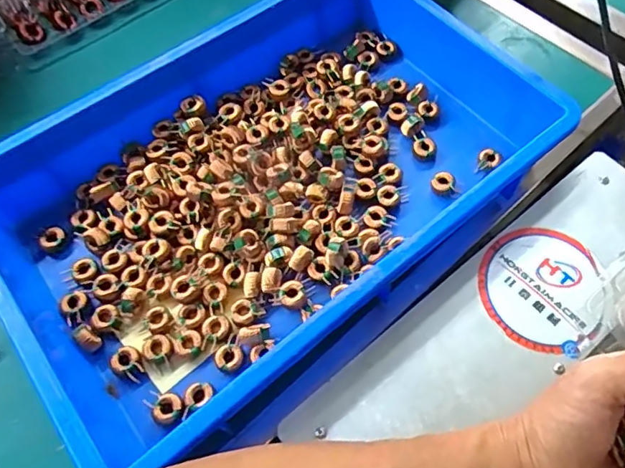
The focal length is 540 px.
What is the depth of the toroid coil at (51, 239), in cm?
45.9
